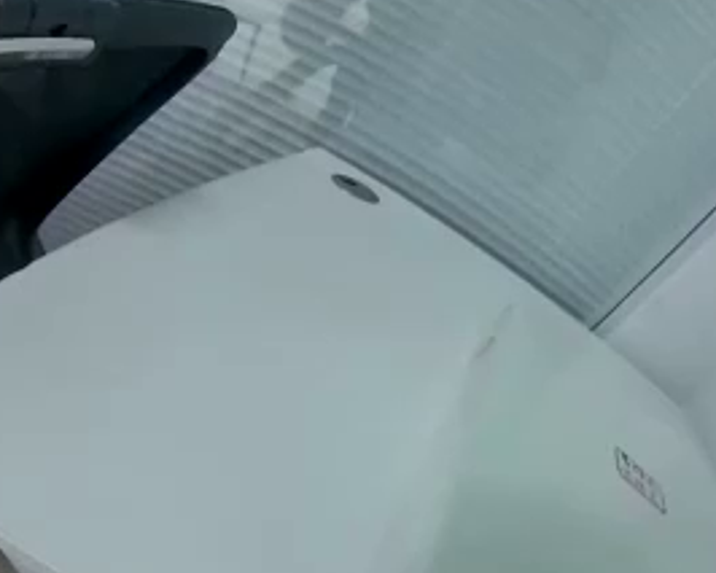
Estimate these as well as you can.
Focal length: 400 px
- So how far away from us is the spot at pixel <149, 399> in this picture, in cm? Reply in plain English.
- Looking through the camera, the spot at pixel <149, 399> is about 19.3 centimetres away.
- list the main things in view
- white tabletop, dark chair-like object, striped glass panel, small printed label
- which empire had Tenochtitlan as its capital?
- the Aztec Empire
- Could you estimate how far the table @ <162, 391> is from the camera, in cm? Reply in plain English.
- The estimated depth of the table @ <162, 391> from the camera is 20.0 centimetres.
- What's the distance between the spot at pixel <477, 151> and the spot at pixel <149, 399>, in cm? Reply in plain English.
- From the spot at pixel <477, 151> to the spot at pixel <149, 399> it is 55.3 centimetres.
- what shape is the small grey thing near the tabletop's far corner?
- It's round, looking like a flattened oval from this angle.
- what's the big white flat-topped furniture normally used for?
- working at or putting things on
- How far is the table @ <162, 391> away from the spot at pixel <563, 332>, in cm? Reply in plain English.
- The direct distance between the table @ <162, 391> and the spot at pixel <563, 332> works out to 53.9 centimetres.
